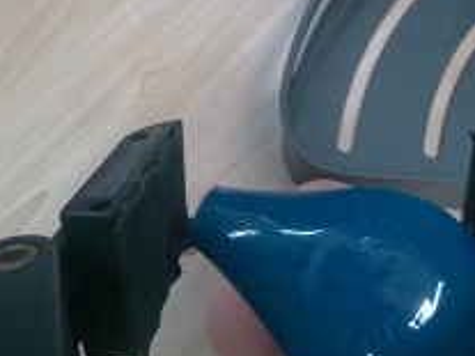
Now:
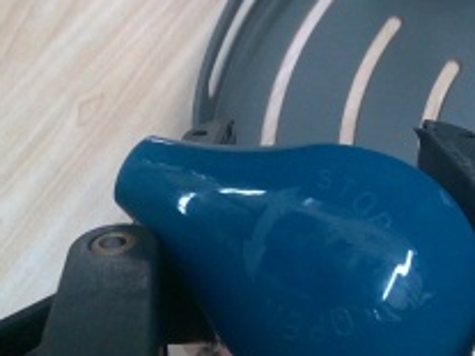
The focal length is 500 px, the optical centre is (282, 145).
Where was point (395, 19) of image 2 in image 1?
out of view
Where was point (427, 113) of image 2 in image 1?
out of view
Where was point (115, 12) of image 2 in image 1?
out of view
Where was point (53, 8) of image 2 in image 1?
out of view
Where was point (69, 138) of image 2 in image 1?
[130, 110]
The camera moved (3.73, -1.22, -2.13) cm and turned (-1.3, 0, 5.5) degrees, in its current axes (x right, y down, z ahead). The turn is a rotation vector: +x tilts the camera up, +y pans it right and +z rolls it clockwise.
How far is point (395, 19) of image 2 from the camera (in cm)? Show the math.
Same point in image 1: out of view, so can't triangulate
Depth ≈ 28.0 cm
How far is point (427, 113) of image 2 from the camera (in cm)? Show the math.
Same point in image 1: out of view, so can't triangulate
Depth ≈ 26.0 cm
